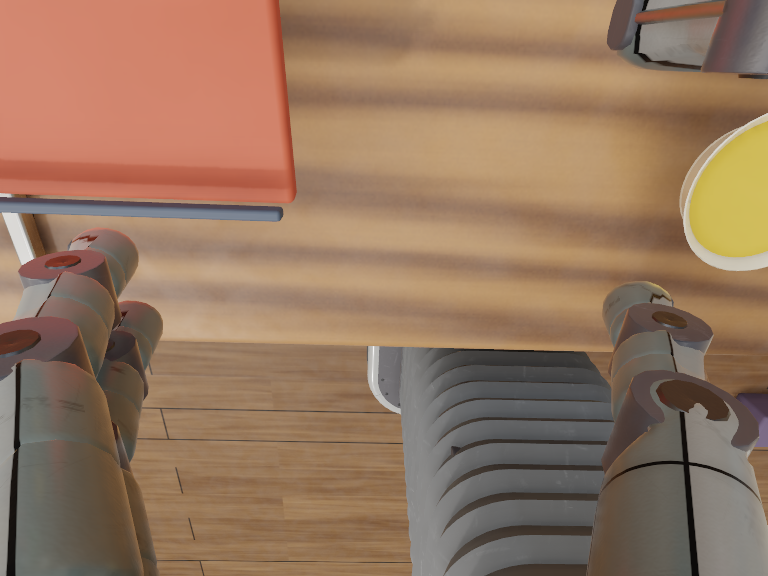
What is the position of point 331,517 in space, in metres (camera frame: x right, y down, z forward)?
(-0.206, 0.901, 1.702)

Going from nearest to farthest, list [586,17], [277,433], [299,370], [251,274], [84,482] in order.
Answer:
[84,482] → [586,17] → [251,274] → [299,370] → [277,433]

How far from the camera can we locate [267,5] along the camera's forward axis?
180 mm

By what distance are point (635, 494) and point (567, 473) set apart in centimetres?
48.1

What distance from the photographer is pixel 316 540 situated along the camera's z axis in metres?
1.767

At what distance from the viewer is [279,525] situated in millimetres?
1720

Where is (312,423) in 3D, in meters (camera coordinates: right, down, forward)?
(-0.243, 0.461, 1.473)

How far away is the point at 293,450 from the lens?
60.27 inches

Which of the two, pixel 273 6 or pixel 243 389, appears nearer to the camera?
pixel 273 6

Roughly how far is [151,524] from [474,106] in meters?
2.014

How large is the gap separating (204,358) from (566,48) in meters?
1.313

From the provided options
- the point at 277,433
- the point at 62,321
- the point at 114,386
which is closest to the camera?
the point at 62,321

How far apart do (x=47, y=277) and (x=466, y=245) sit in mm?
291

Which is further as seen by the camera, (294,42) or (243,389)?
(243,389)

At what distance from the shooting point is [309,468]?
1.574 m

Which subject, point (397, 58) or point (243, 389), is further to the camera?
point (243, 389)

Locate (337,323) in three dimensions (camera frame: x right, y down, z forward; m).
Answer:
(-0.040, 0.031, 0.377)

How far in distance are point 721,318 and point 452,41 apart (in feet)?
1.076

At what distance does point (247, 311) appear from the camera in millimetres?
370

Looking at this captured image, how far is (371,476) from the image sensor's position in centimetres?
159.7

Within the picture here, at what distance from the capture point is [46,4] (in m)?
0.180

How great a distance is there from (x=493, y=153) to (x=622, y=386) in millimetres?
252

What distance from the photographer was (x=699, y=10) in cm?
6.3
